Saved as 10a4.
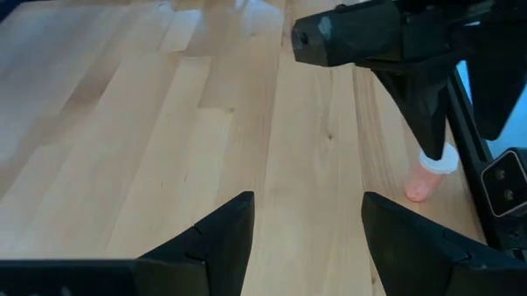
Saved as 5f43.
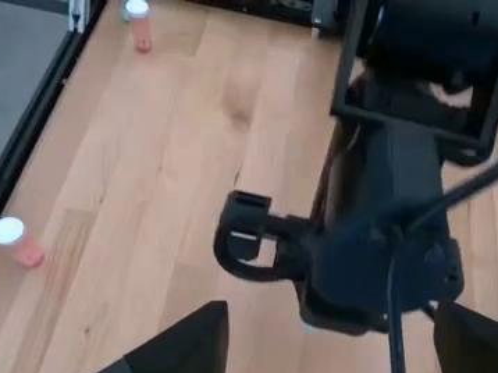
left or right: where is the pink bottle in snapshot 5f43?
left

